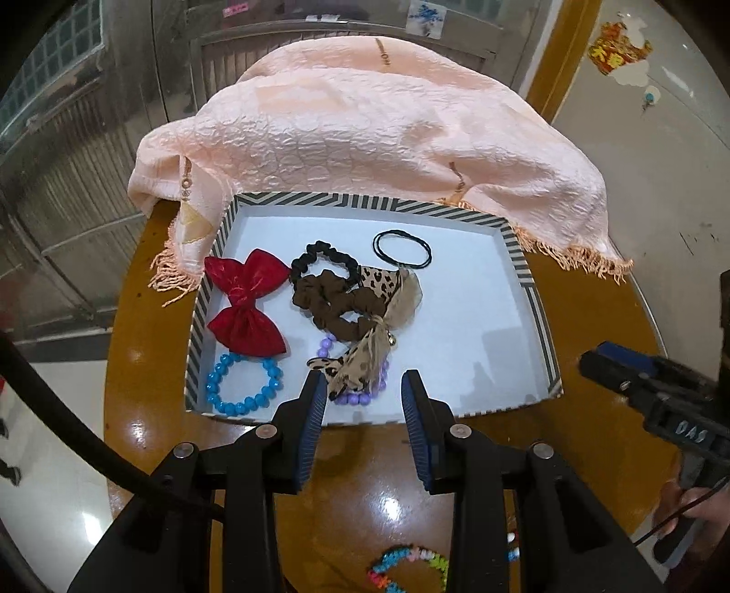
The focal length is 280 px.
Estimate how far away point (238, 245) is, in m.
0.28
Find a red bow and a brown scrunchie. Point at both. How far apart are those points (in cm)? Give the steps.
Red bow: at (242, 328), depth ~ 21.2 cm
Brown scrunchie: at (323, 295), depth ~ 23.9 cm
Offset across the image ~ 7.0 cm
Depth offset = 23.9 - 21.2 = 2.7 cm
Straight-line distance = sqrt(offset across the image**2 + depth offset**2) = sqrt(7.0**2 + 2.7**2) = 7.5 cm
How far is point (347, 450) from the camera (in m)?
0.20
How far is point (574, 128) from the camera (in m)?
0.44
